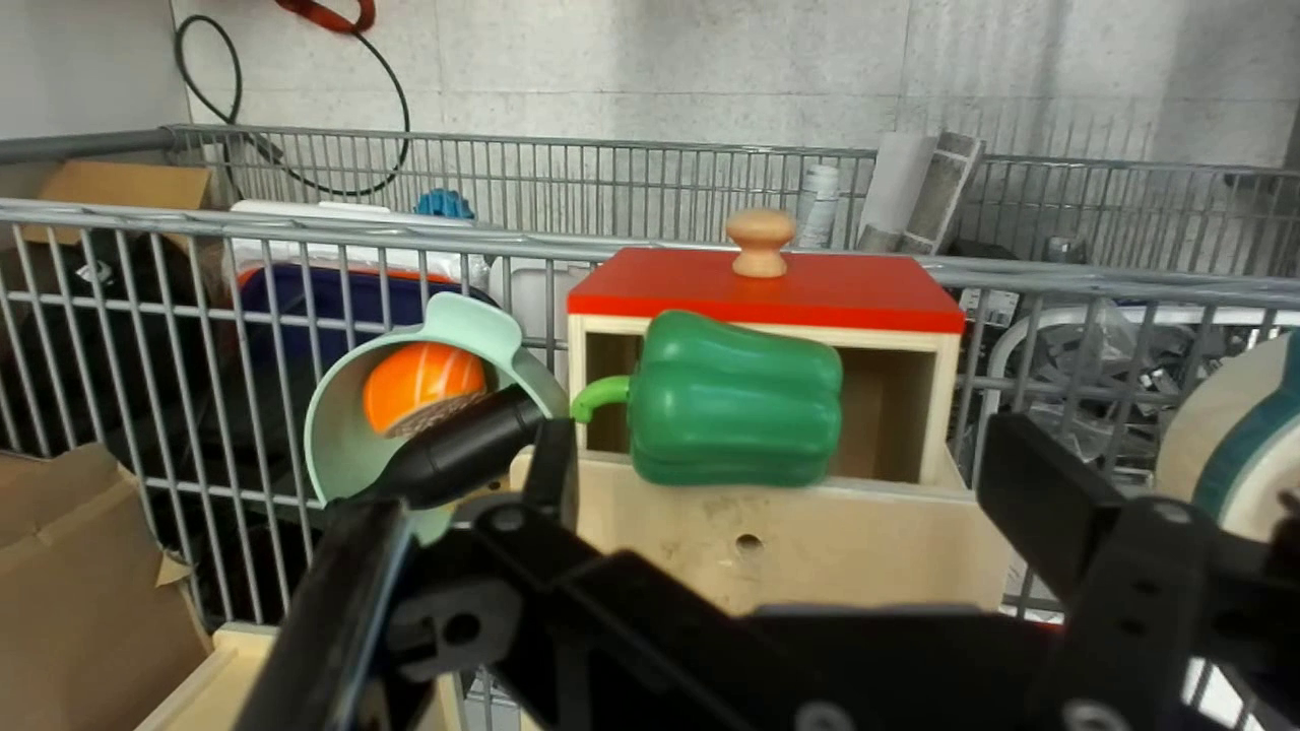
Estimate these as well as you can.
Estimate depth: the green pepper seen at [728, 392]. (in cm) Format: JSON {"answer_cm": 19.0}
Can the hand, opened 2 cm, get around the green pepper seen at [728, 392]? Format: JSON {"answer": false}
